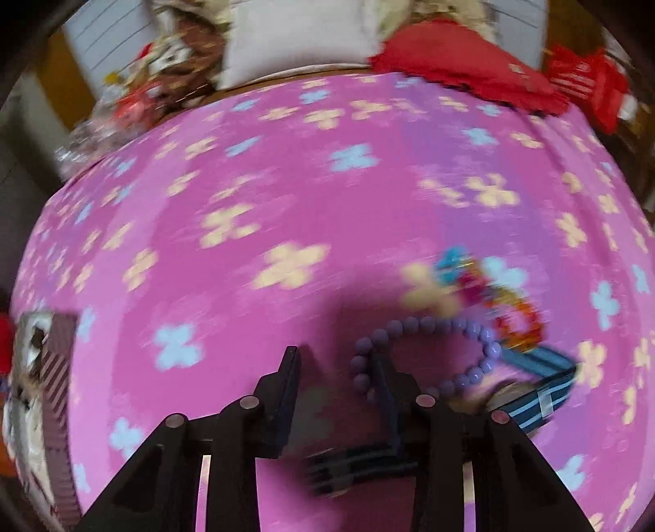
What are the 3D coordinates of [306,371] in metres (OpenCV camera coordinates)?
(-0.012, 0.044, 0.131)

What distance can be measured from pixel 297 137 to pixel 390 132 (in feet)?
0.31

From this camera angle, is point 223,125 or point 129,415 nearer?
point 129,415

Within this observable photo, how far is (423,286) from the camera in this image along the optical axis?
14.2cm

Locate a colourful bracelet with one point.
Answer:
[491, 303]

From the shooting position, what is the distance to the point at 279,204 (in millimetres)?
184

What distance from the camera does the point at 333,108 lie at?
0.25 metres

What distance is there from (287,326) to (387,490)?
0.11 metres

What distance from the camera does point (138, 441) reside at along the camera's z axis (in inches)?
4.64

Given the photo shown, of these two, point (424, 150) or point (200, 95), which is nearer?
point (424, 150)

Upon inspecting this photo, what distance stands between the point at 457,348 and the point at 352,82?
0.39m

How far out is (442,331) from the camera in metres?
0.13

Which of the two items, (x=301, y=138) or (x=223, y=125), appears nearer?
(x=301, y=138)

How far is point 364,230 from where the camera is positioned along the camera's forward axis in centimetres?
16.4

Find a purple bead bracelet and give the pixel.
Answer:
[434, 348]

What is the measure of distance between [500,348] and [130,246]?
32.2 centimetres

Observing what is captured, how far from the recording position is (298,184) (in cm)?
19.1

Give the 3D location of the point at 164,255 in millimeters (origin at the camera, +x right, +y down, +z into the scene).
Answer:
(-142, -30, 182)

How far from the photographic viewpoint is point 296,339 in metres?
0.14
